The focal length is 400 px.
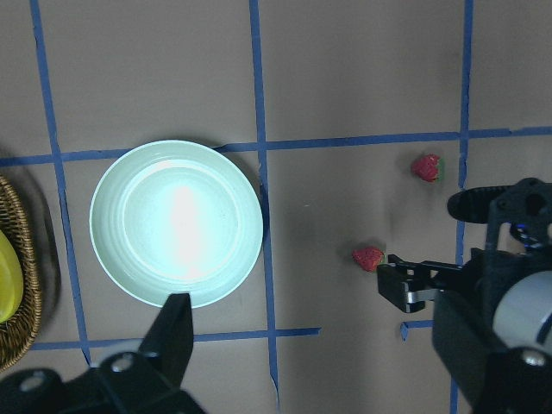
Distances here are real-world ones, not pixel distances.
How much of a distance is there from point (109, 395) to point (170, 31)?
1.419 feet

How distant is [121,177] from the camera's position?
18.00 inches

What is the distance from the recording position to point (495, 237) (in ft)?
0.911

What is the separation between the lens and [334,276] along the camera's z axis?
503 mm

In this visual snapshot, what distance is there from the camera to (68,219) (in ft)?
1.576

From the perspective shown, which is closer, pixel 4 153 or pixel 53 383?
pixel 53 383

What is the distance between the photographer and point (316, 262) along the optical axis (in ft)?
1.637

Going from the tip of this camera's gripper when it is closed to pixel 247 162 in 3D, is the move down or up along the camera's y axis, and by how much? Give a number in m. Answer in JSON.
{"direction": "up", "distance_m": 0.089}

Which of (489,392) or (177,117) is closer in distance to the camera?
(489,392)

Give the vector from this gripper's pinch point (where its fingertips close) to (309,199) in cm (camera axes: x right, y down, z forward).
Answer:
(2.0, -4.5, 32.4)

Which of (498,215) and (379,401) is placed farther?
(379,401)

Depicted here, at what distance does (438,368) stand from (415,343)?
0.164 ft

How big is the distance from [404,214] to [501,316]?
0.786 ft

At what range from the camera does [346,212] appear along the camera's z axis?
488 mm

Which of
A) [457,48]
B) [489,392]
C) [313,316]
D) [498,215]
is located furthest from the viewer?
[313,316]

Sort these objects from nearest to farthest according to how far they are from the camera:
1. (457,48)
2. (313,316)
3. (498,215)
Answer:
(498,215) → (457,48) → (313,316)

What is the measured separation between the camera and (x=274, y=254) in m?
0.495

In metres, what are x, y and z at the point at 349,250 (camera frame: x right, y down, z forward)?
(0.082, 0.056, 0.497)

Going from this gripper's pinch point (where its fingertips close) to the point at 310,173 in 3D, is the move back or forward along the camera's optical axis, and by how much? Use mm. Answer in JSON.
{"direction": "forward", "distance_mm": 318}

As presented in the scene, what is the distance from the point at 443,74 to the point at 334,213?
0.202 meters

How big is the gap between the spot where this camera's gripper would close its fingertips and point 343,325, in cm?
38.1

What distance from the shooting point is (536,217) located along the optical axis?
10.96 inches

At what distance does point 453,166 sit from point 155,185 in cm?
35.2

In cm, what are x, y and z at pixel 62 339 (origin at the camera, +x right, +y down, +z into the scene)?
(-27.9, 17.0, 50.9)

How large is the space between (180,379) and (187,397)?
0.054m

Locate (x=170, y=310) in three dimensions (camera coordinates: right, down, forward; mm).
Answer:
(-36, 34, 129)

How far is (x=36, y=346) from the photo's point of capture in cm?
51.0
